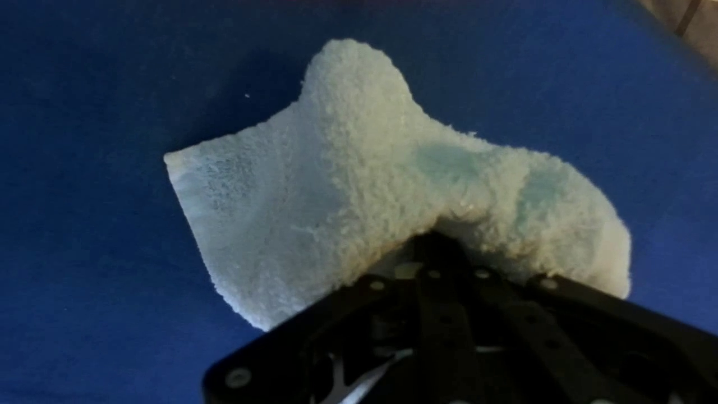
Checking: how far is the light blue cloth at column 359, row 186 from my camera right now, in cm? 13.7
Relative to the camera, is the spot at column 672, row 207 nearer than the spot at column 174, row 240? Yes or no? No.
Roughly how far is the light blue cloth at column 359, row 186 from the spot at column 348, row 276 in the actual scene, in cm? 3.0
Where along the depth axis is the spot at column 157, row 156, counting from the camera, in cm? 19.4
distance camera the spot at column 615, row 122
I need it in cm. 25.4
